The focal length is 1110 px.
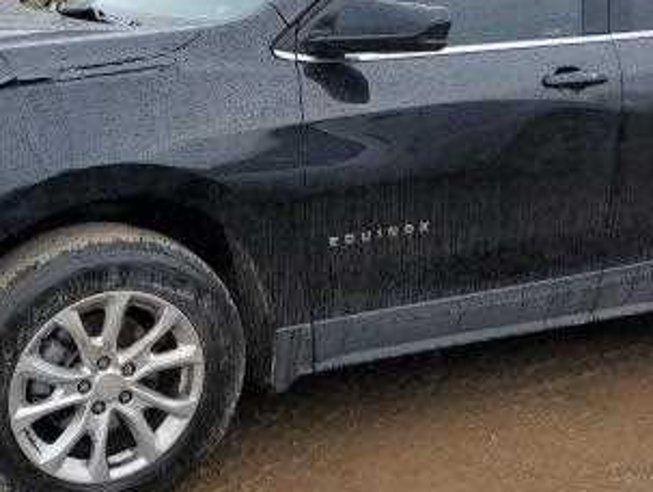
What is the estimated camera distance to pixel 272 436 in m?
3.63

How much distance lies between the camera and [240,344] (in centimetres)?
317

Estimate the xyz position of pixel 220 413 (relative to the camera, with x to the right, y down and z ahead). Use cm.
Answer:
(-30, 47, 319)

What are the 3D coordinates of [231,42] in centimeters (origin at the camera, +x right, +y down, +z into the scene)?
(-27, -58, 312)

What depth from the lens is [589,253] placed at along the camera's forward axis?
148 inches

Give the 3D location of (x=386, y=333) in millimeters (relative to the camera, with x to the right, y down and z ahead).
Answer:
(185, 265, 3447)

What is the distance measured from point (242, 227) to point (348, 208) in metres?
0.33

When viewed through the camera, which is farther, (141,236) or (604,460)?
(604,460)

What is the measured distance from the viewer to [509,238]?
11.7 feet

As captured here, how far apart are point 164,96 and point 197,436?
3.14ft

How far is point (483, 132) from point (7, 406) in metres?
1.60

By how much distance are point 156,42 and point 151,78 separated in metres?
0.13

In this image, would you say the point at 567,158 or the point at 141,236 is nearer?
the point at 141,236

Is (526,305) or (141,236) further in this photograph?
(526,305)

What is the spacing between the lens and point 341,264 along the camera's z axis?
10.8 ft

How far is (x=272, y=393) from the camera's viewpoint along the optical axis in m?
3.74

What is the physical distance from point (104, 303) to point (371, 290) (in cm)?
83

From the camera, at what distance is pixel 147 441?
3.09m

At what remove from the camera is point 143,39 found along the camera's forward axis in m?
3.06

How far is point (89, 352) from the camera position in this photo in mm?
2969

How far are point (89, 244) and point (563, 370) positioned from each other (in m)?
2.05
